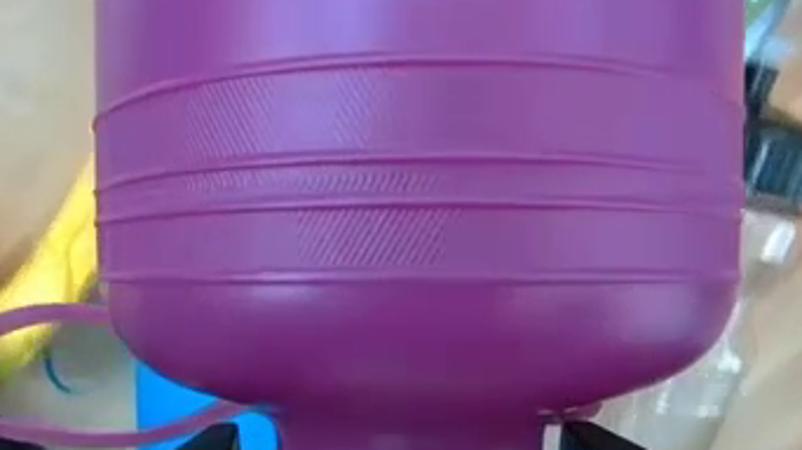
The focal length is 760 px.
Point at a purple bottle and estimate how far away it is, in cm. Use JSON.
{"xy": [418, 69], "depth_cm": 7.0}
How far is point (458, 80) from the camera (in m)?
0.07
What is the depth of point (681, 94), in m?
0.08
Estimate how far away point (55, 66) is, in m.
0.25
